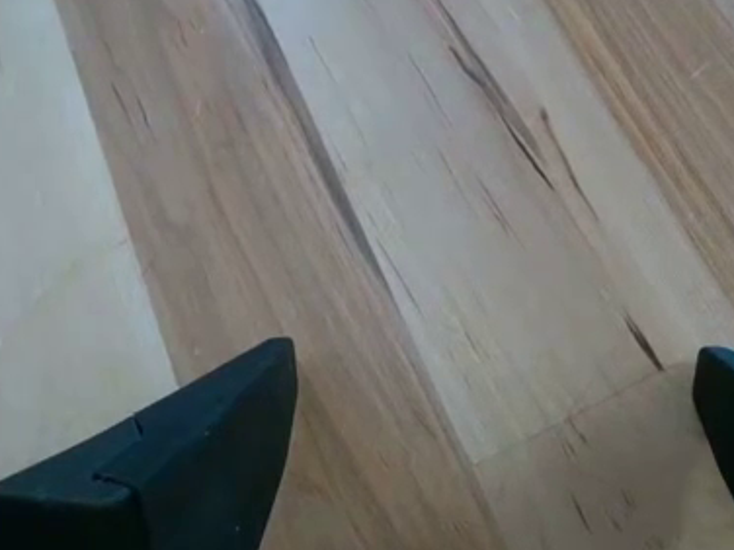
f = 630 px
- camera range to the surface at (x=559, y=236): 12.1 cm
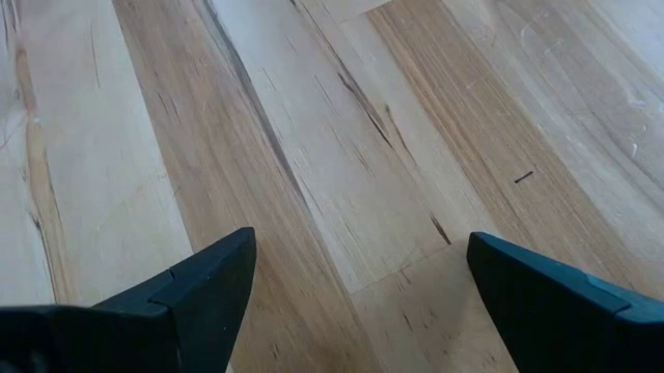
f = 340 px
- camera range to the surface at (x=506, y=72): 13.2 cm
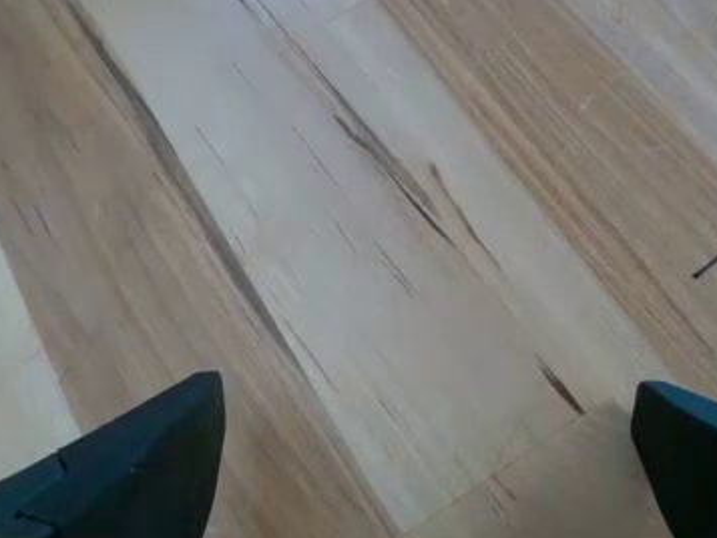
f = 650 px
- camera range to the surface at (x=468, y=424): 11.6 cm
